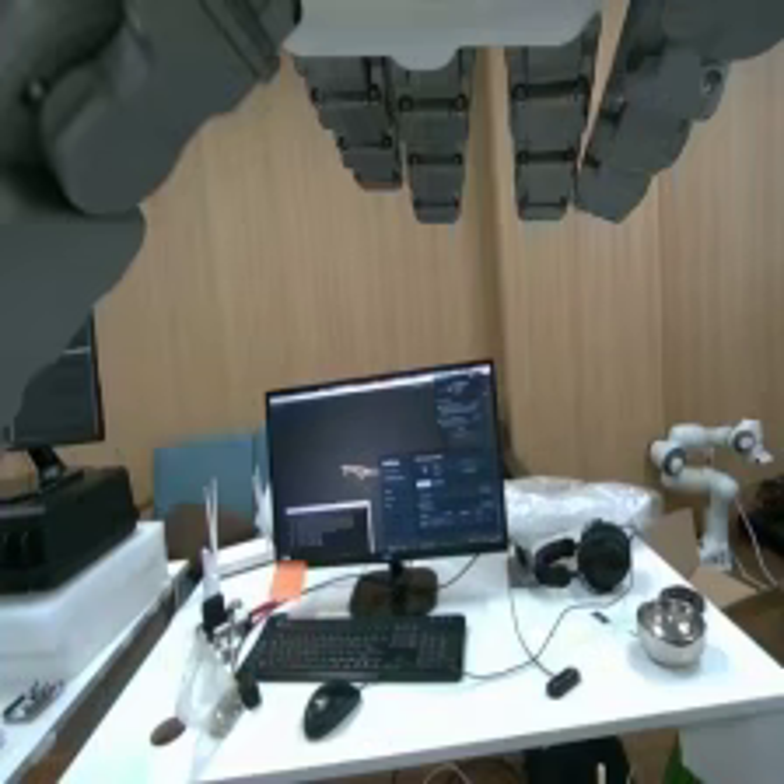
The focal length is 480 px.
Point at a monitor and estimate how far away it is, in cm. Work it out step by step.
Location: (407, 467)
Edge pixels: (274, 492), (501, 473)
Apparent size = sqrt((501 - 274)^2 + (492 - 473)^2) = 228 px
Physical size ≈ 53.4 cm
Distance = focal length * physical size / apparent size = 480 * 53.4 / 228 = 112.4 cm
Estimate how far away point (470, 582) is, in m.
1.159
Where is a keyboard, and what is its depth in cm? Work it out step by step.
Location: (432, 649)
Edge pixels: (253, 649), (463, 649)
Apparent size = 463 - 253 = 210 px
Physical size ≈ 43.8 cm
Distance = focal length * physical size / apparent size = 480 * 43.8 / 210 = 100.1 cm
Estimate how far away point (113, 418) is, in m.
2.859
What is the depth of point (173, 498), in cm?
242.8
